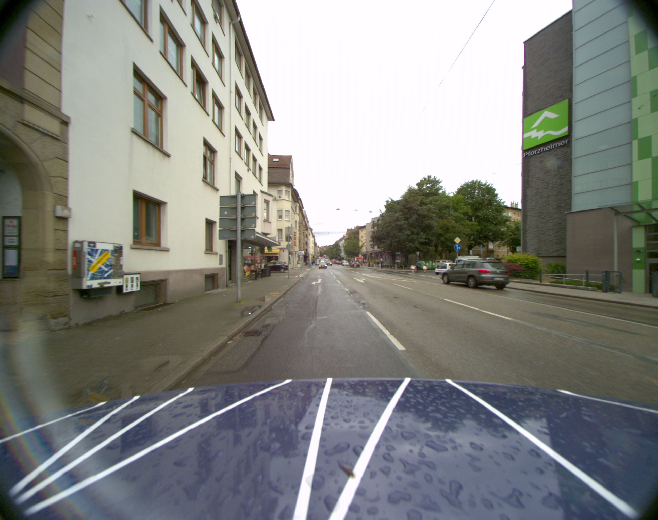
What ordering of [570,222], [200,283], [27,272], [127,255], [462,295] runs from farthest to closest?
[570,222] → [462,295] → [200,283] → [127,255] → [27,272]

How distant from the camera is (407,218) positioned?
40.3m

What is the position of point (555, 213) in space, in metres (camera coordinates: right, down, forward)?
(18.47, -4.04, 18.98)

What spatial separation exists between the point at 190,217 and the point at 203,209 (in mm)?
1181

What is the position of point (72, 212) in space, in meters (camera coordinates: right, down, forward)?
(-5.56, -1.08, 4.98)

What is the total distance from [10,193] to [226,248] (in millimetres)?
8271

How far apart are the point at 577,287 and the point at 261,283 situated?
2002cm

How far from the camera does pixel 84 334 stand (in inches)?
202

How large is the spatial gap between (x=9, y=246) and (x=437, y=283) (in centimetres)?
1922

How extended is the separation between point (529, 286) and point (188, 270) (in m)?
19.7

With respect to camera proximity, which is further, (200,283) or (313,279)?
(313,279)

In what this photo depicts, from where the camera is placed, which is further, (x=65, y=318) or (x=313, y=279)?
(x=313, y=279)

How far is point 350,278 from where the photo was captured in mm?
22633

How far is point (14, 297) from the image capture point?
4.42 metres

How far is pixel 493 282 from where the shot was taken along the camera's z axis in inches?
453

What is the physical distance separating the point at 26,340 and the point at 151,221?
5.84m

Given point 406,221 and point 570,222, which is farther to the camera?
point 406,221

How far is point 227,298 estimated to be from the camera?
998cm

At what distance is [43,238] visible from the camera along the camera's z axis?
4492 millimetres

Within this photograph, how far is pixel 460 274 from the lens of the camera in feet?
45.7

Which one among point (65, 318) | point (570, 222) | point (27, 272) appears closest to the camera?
point (27, 272)

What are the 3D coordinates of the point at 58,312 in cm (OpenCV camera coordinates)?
(-553, 101, 469)

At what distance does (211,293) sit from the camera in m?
11.2
